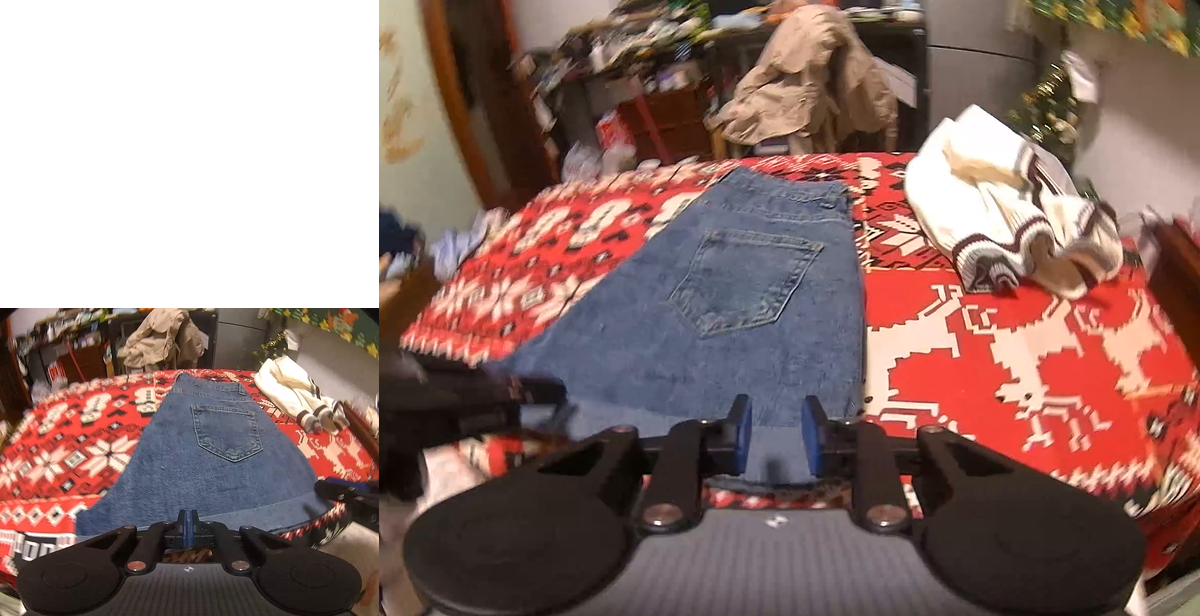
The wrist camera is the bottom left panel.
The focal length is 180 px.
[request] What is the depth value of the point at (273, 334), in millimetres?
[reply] 1104 mm.
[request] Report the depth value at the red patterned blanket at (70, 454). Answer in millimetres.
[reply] 257 mm.
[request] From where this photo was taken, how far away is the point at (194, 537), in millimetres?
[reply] 99 mm.
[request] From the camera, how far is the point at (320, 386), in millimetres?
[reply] 928 mm.
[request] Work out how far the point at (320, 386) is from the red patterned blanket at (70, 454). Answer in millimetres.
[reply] 1499 mm.
